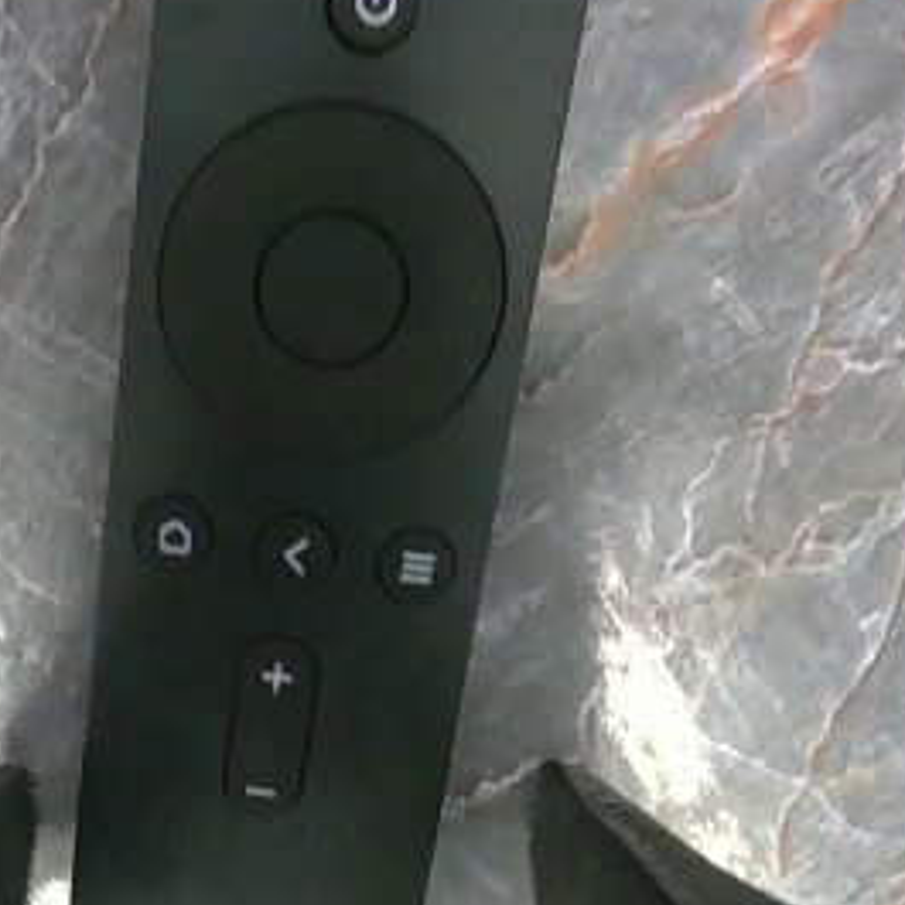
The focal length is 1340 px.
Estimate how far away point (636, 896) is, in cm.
10.8
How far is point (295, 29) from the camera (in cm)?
11.7
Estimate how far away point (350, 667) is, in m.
0.134
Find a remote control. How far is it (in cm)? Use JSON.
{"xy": [363, 42], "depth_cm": 11.7}
